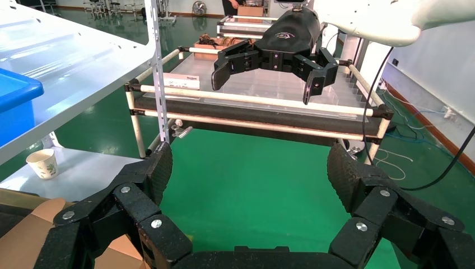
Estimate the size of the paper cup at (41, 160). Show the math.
Actual size ≈ 9.4 cm
Endpoints: (39, 151), (45, 178)
Size in pixels = sqrt((45 - 39)^2 + (178 - 151)^2) = 28 px
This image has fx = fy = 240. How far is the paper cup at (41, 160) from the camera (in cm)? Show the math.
Depth = focal length * actual size / size in pixels = 240 * 9.4 / 28 = 80.6 cm
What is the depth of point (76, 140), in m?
2.12
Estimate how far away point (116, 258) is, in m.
0.40
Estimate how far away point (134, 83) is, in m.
1.07
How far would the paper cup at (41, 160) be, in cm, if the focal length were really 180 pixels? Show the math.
Depth = focal length * actual size / size in pixels = 180 * 9.4 / 28 = 60.4 cm
